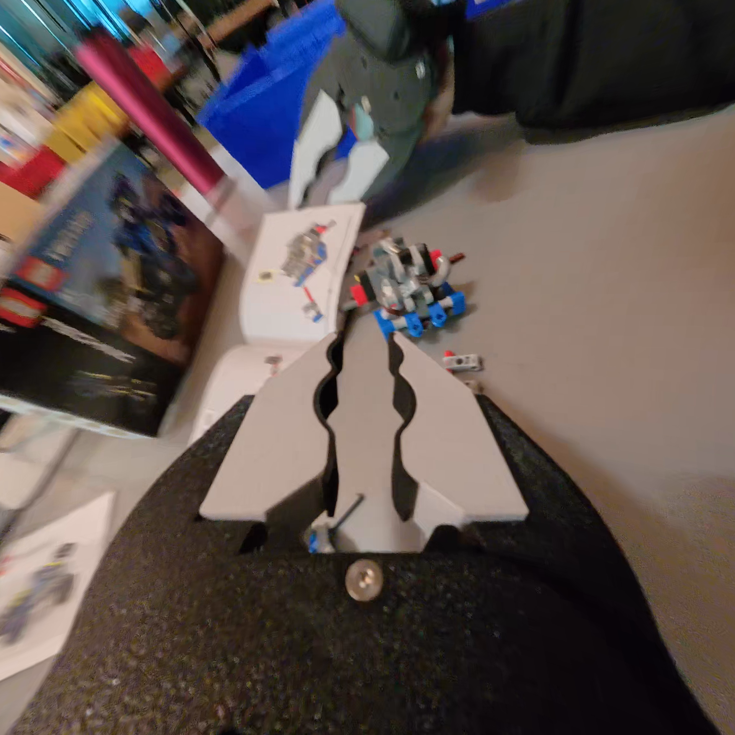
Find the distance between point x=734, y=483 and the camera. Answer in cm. roughly 12.2 cm
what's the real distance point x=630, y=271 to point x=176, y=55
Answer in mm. roughly 4821 mm
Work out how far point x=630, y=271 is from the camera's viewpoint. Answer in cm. roughly 17.7 cm
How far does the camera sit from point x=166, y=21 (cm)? roughly 366.5 cm
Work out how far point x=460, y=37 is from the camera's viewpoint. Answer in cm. roughly 22.9 cm
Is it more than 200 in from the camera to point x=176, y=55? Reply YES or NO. NO
